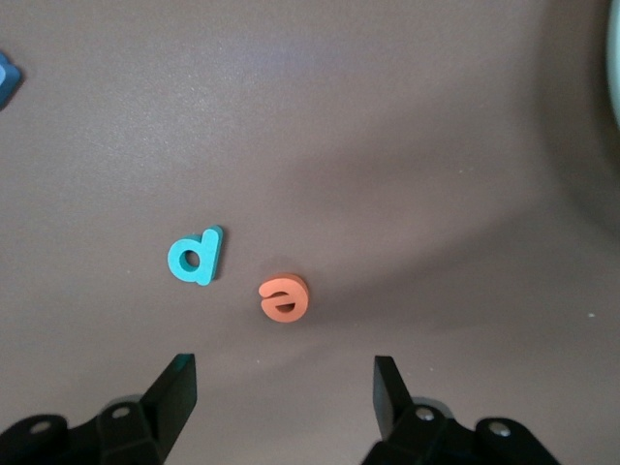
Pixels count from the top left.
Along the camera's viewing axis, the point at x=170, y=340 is 0.217 metres out.
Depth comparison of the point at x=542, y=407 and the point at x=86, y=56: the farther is the point at x=542, y=407.
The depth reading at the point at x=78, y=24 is 0.174 metres.
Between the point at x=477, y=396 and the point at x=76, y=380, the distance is 0.241 metres.
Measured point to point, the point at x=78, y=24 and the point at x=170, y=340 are 0.168 metres apart.
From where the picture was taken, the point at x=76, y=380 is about 0.229 metres away.
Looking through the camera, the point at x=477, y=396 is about 0.214 metres away.
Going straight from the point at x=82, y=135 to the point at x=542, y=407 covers 0.290 metres.
